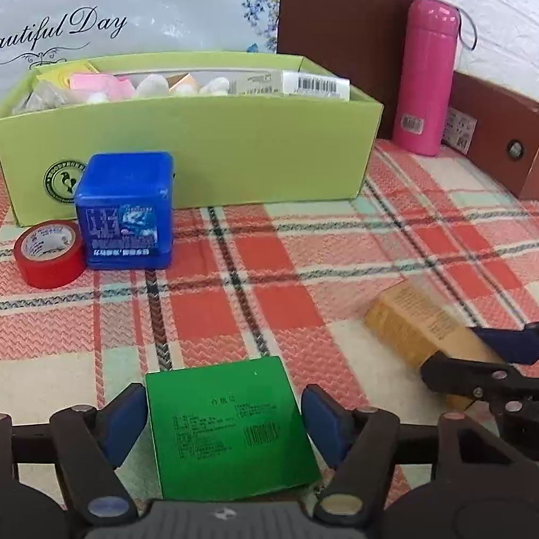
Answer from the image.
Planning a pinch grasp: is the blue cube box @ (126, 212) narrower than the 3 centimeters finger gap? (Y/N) N.
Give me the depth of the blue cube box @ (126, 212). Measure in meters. Estimated at 0.209 meters.
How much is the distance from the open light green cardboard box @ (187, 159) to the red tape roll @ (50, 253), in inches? ~4.4 inches
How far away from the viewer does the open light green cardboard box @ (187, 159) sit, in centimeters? Maybe 25.8 centimeters.
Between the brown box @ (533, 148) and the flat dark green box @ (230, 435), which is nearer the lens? The closer one is the flat dark green box.
